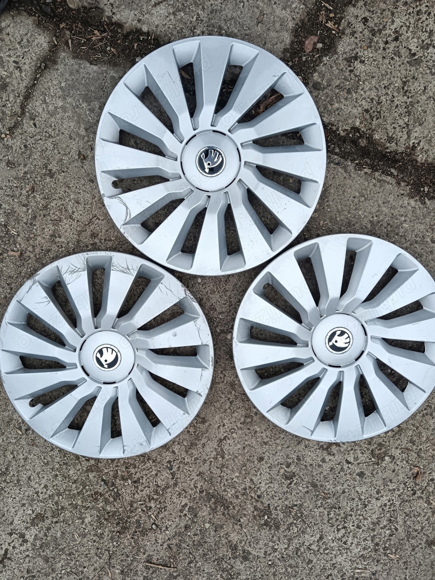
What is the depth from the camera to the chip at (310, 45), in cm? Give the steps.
Edges: (316, 35), (305, 52)
True size across the view ≈ 3.7 cm
Size in pixels = √((316 - 305)² + (52 - 35)²) = 20 px
Focal length ≈ 450 px
Distance = focal length · true size / size in pixels = 450 · 3.7 / 20 = 83.2 cm
